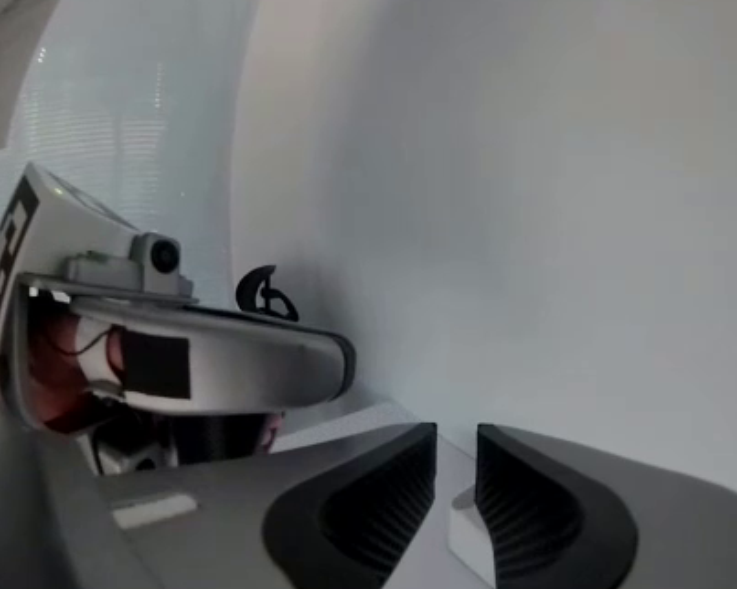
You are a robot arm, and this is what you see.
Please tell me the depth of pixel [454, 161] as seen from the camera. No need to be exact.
14 inches
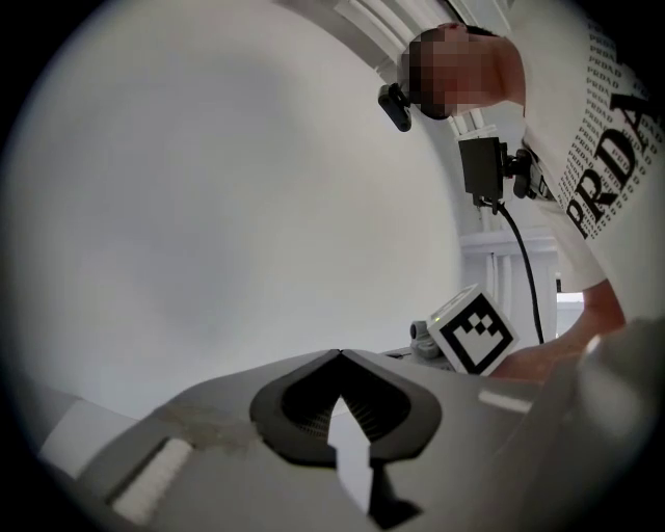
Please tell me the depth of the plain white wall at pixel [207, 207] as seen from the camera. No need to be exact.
9 inches
